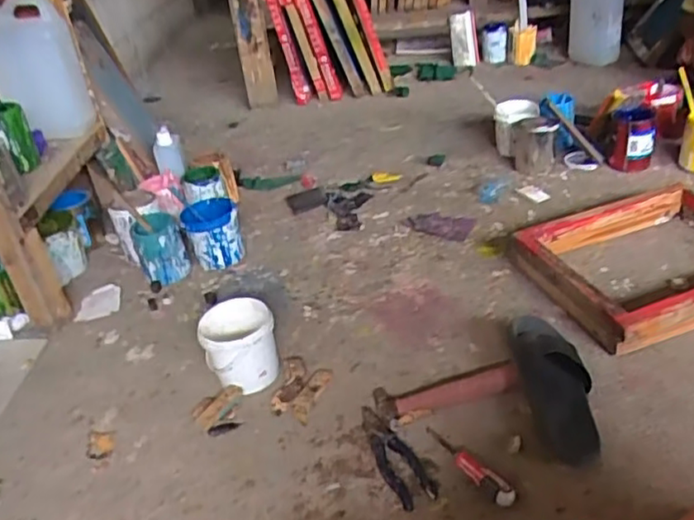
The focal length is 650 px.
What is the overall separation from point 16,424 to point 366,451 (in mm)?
567

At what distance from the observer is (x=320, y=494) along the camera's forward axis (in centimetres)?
90.6

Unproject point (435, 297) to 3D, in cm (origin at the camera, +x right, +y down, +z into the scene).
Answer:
(16.9, 7.1, 121.2)

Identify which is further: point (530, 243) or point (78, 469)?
point (530, 243)

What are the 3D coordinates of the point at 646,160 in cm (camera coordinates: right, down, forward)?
(69.6, -23.1, 145.5)

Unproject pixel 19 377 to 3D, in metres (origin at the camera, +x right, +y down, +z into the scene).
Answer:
(-0.574, 0.207, 1.183)

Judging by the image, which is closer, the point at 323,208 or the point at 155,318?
the point at 155,318

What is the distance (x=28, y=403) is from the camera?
1.104 m

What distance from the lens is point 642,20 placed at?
1939 millimetres

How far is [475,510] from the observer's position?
83.5 cm

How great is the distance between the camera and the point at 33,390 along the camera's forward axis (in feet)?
3.694

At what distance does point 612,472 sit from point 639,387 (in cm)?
16.8

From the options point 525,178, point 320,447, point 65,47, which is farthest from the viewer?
point 525,178

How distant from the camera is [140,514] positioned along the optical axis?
3.028 feet

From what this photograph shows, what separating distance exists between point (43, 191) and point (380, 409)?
0.758 meters

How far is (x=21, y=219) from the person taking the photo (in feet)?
3.847

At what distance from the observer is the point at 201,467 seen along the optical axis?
96.5cm

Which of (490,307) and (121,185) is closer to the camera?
(490,307)

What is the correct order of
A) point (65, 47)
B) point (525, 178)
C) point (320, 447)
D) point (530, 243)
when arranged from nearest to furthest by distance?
point (320, 447) < point (530, 243) < point (65, 47) < point (525, 178)

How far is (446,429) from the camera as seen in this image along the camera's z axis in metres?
0.951

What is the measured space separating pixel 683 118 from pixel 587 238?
0.496 meters

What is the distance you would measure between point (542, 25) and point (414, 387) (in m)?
1.465

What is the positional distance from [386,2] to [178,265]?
4.864 ft
